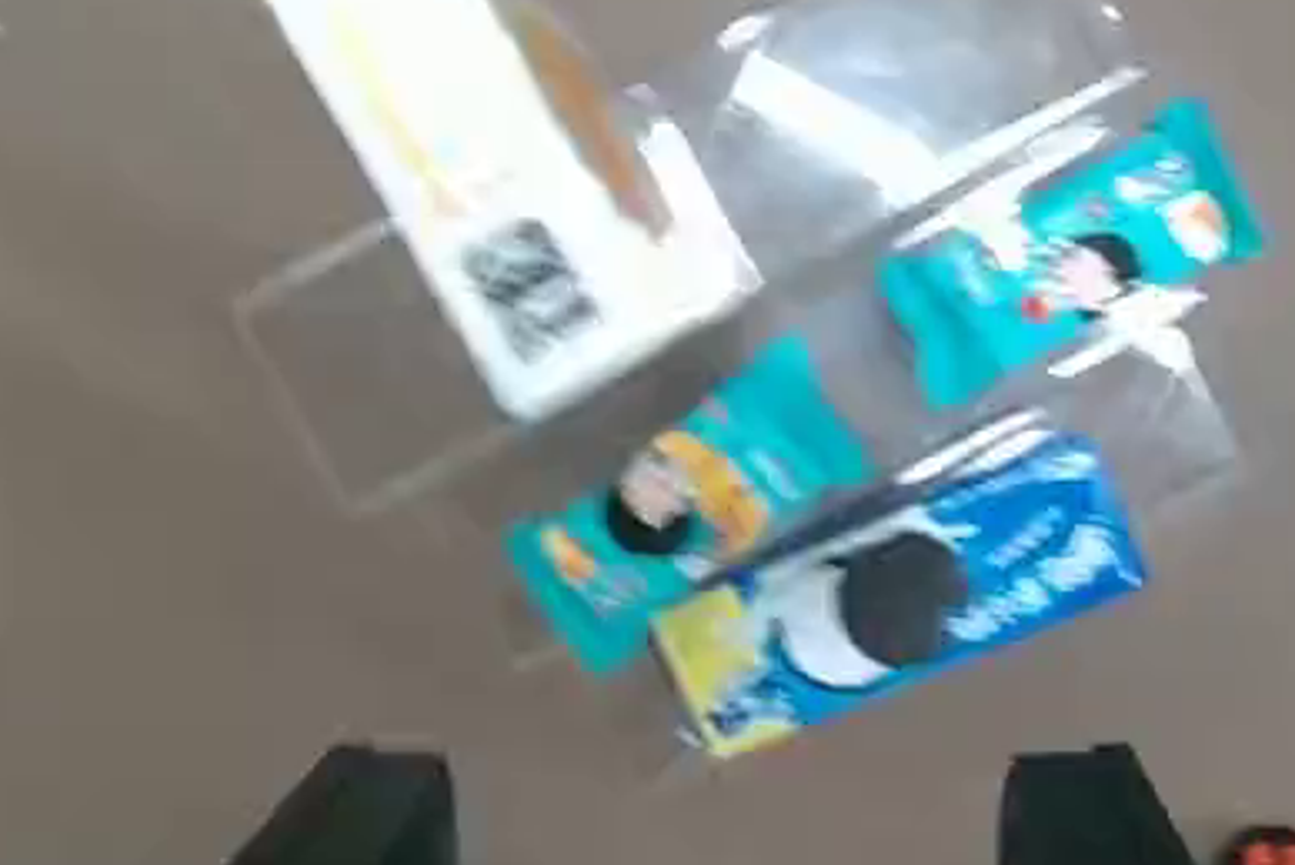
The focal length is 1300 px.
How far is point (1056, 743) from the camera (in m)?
0.572
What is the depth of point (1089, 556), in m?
0.478
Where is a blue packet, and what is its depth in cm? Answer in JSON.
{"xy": [989, 298], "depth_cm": 42.9}
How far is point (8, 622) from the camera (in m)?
0.573
